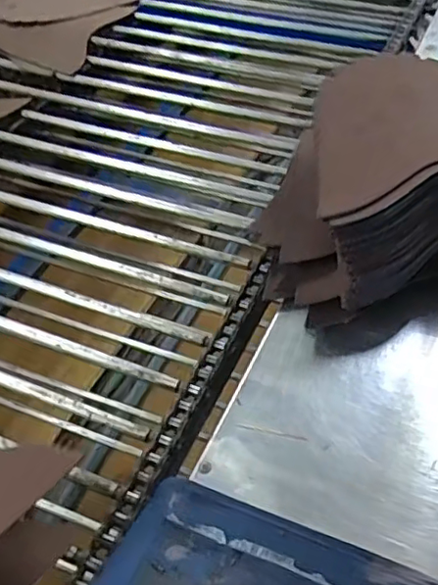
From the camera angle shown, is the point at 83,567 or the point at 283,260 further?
the point at 283,260

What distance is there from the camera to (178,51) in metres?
1.009

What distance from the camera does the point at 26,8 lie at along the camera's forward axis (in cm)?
115.4

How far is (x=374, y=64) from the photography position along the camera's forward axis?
0.635 metres

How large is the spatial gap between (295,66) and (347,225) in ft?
1.682

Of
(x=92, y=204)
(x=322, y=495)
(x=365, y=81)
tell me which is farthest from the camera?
(x=92, y=204)

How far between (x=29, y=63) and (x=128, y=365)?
650 mm

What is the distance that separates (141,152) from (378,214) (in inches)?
16.61

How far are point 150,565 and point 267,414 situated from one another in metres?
0.158

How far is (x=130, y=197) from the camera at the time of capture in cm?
78.2

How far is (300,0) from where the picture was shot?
1118 millimetres

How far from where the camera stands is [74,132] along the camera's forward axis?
0.893 m

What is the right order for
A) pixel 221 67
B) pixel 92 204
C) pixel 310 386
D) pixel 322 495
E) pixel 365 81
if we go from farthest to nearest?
pixel 221 67 > pixel 92 204 > pixel 365 81 > pixel 310 386 > pixel 322 495

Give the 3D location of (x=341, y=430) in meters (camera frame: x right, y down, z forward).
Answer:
(0.105, 0.119, 0.511)

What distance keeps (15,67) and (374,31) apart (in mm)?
611

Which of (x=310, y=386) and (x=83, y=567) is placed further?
(x=310, y=386)

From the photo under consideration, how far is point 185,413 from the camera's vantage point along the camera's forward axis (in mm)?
558

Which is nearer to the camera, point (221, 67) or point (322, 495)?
point (322, 495)

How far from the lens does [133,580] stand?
1.451 ft

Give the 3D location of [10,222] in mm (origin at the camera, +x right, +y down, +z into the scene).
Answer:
(-276, -92, 841)

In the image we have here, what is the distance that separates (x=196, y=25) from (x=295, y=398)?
792mm

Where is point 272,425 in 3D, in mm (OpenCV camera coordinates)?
(47, 116, 523)

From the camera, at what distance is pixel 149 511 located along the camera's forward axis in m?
0.484
